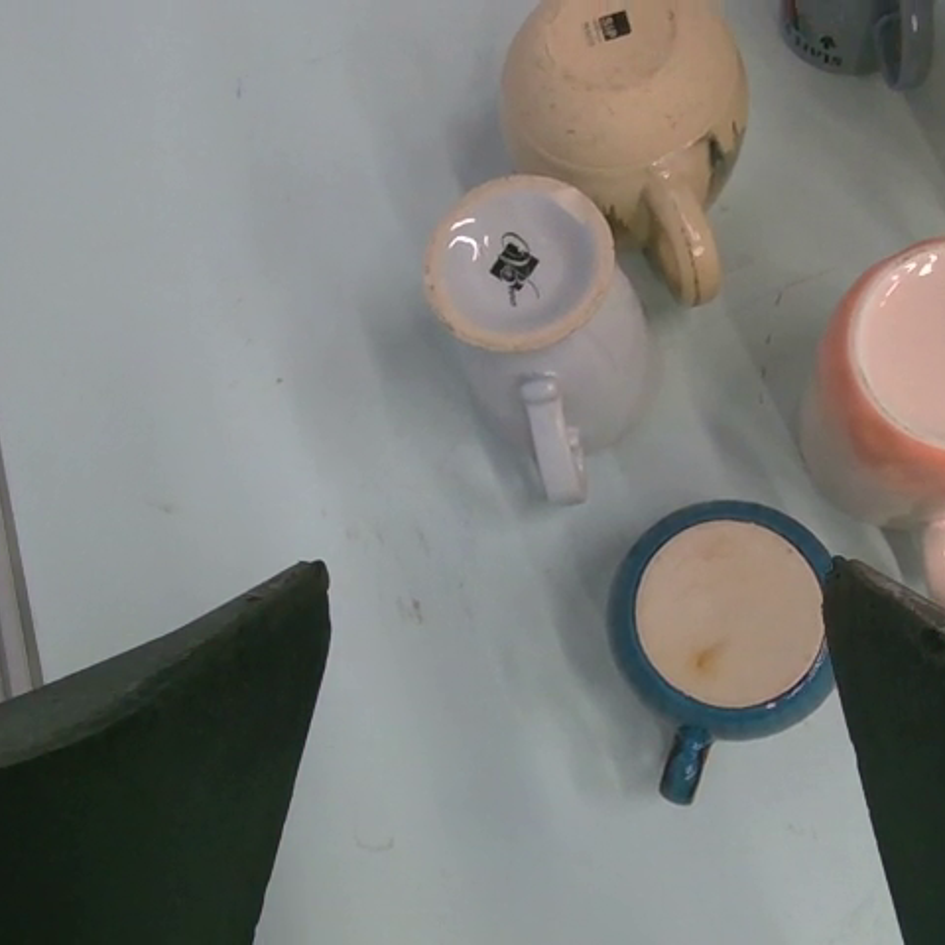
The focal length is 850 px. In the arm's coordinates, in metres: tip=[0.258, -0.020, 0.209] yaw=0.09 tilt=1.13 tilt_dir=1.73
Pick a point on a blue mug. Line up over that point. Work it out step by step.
Blue mug: at (715, 605)
Spot straight below the gripper: (644, 636)
Error right in the picture ≈ 0.024 m
Error up in the picture ≈ 0.010 m
Picture right, in the arm's axes = (cos(yaw), sin(yaw)) = (cos(0.09), sin(0.09)) = (0.996, 0.090)
Picture up, in the arm's axes = (-sin(yaw), cos(yaw)) = (-0.090, 0.996)
Move = error right × picture right + error up × picture up = 0.024 × (0.996, 0.090) + 0.010 × (-0.090, 0.996) = (0.023, 0.012) m
Target = tip + move = (0.258, -0.020) + (0.023, 0.012) = (0.281, -0.008) m
Length of the move = √(0.023² + 0.012²) = 0.026 m
Lined up before moving (within 0.02 m)? 0.026 ≥ 0.02, so no
